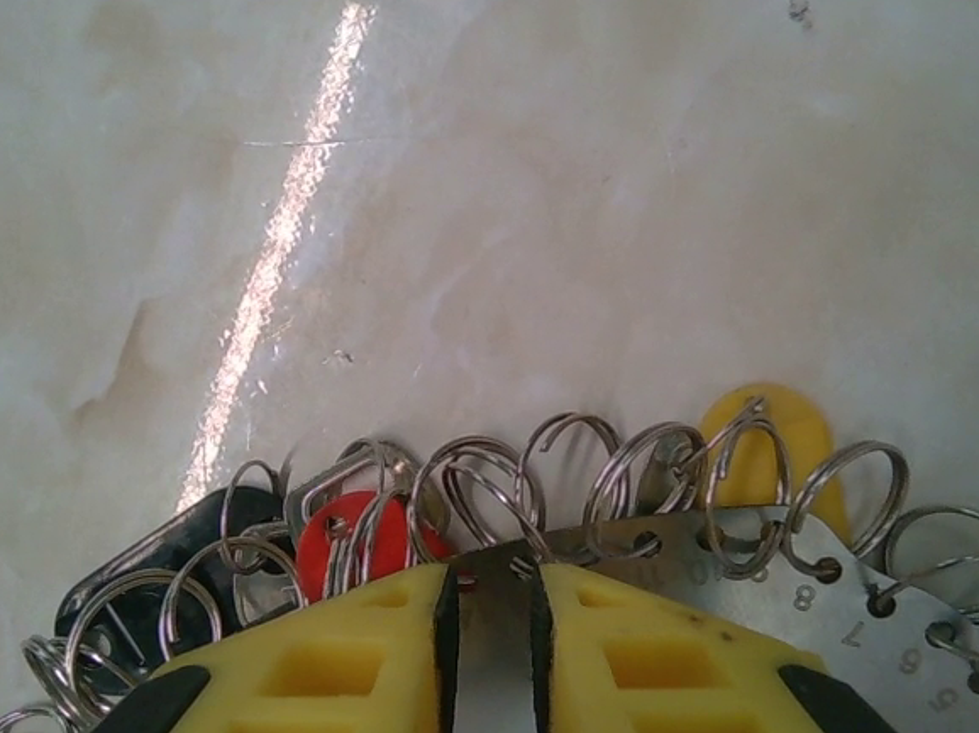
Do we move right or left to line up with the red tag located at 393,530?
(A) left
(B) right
(A) left
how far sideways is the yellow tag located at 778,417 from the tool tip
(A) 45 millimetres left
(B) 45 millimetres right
(B) 45 millimetres right
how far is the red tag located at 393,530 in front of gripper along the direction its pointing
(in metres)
0.016 metres
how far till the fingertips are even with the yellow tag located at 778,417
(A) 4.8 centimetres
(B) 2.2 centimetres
(B) 2.2 centimetres
